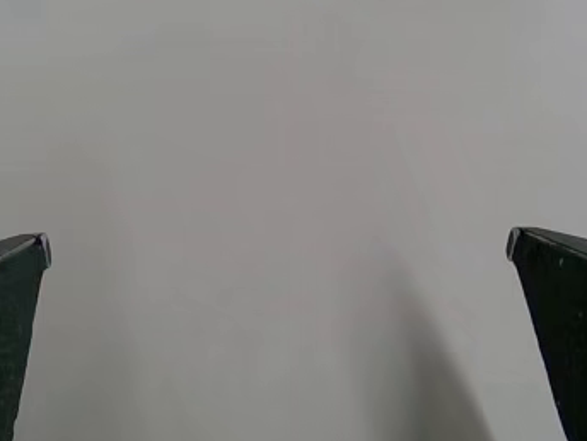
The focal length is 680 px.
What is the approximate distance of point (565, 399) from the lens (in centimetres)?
8.9

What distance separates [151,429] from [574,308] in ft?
0.230

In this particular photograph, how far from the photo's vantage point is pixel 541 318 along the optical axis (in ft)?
0.318

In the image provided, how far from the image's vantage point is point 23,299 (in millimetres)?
89

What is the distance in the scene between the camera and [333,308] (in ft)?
0.452

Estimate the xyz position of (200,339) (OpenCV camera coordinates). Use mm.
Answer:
(-18, 23, 128)

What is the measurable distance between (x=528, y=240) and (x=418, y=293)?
0.142 ft

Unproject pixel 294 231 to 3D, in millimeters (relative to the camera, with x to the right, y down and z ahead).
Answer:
(0, 2, 150)

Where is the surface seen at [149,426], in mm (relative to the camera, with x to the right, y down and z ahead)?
(-25, 35, 114)

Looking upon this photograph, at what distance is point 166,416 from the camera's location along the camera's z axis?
116mm

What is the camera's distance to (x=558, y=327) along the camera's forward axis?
3.59 inches

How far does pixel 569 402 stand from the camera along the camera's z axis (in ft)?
0.288

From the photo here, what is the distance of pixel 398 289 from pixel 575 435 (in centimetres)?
6.0

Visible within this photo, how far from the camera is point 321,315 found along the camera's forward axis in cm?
13.6

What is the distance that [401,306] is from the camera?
0.460 ft
